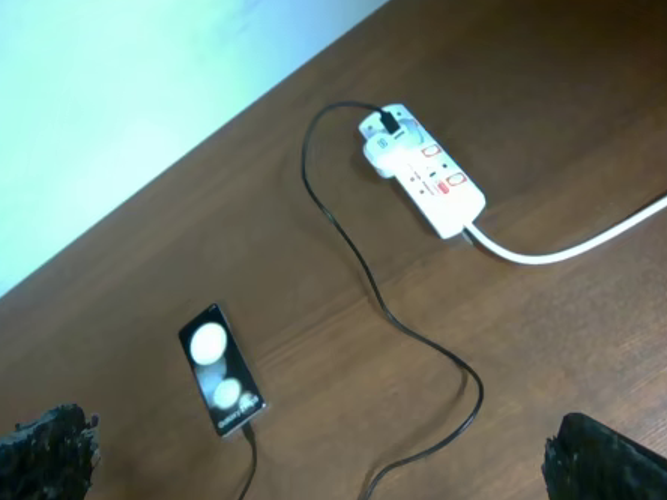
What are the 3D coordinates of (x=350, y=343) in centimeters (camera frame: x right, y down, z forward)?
(2.0, 10.7, 56.1)

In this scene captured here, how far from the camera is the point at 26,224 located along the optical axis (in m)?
0.779

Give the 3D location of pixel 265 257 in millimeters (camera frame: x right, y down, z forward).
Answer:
(-93, 10, 663)

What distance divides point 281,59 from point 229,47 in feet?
0.295

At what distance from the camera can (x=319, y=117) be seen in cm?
73.4

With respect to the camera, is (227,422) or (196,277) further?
(196,277)

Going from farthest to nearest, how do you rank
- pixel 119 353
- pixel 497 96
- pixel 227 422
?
pixel 119 353
pixel 497 96
pixel 227 422

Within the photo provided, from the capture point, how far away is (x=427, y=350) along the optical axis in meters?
0.525

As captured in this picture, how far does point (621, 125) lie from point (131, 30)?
618 millimetres

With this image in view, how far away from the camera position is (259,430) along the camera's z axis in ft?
1.838

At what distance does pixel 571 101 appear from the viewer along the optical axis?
58.3 centimetres

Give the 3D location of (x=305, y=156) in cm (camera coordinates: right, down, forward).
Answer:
(-4.1, -13.5, 71.2)

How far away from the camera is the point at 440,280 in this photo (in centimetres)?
55.2

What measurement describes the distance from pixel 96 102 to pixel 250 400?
0.472 metres

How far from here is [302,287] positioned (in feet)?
2.031

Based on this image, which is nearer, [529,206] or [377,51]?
[529,206]

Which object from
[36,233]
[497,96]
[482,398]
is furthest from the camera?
[36,233]

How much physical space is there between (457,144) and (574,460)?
57.0cm

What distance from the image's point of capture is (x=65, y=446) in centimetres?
8.5

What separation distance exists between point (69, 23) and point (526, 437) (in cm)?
70.7

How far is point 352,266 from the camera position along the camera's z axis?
60.4 centimetres

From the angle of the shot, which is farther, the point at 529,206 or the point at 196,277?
the point at 196,277

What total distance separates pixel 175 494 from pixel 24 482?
572mm
